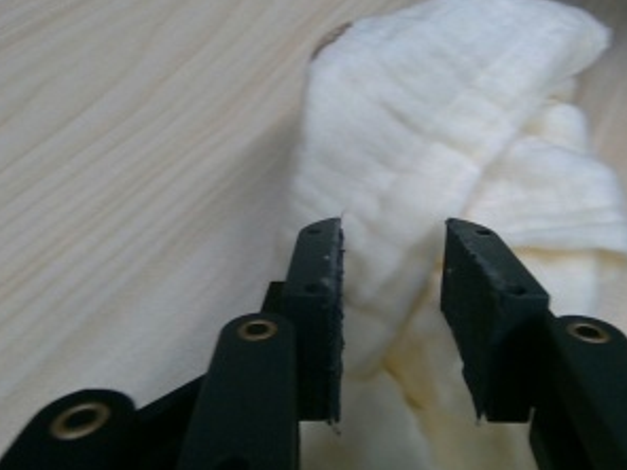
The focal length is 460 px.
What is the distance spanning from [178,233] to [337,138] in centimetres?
7.3

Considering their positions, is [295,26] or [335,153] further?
[295,26]

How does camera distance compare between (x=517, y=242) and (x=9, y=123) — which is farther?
(x=9, y=123)

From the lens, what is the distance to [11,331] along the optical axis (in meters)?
0.137

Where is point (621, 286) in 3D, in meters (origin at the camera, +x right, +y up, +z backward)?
(0.102, -0.017, -0.143)

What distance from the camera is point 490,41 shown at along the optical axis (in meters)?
0.106

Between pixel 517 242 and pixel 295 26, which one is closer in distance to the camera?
pixel 517 242

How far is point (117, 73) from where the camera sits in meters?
0.186

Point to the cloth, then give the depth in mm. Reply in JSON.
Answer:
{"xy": [435, 187], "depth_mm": 96}

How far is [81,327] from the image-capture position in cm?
13.8

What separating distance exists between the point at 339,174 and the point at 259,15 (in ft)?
0.442

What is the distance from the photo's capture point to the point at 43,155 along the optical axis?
0.166m

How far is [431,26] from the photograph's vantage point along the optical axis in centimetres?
10.6

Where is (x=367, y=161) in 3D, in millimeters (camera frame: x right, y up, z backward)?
(12, 16, -101)

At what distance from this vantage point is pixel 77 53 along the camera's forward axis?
0.190 m

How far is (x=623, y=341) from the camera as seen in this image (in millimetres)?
63

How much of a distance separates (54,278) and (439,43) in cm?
12.8

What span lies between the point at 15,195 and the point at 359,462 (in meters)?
0.136
